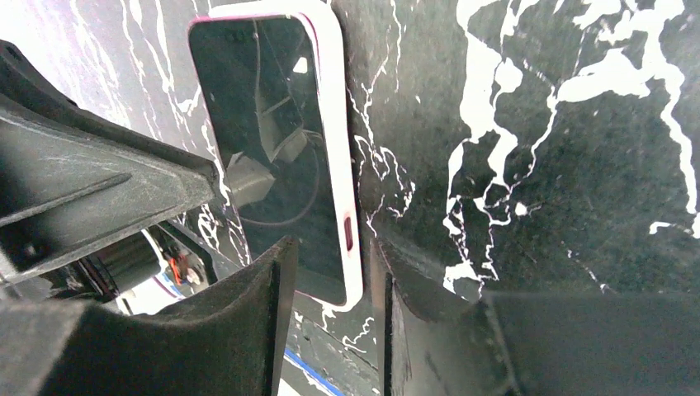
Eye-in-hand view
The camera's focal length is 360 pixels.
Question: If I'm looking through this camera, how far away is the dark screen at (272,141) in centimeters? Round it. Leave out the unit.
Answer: 16

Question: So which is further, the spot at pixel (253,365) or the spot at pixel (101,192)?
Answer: spot at pixel (101,192)

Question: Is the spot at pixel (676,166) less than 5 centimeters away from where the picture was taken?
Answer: No.

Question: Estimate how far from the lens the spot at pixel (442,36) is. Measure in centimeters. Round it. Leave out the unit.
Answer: 11

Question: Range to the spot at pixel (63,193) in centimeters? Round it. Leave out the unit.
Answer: 15

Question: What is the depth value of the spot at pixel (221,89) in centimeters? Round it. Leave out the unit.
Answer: 17

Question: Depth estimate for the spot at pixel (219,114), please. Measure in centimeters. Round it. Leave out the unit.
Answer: 18

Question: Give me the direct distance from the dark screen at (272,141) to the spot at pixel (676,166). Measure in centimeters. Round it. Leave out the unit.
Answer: 14

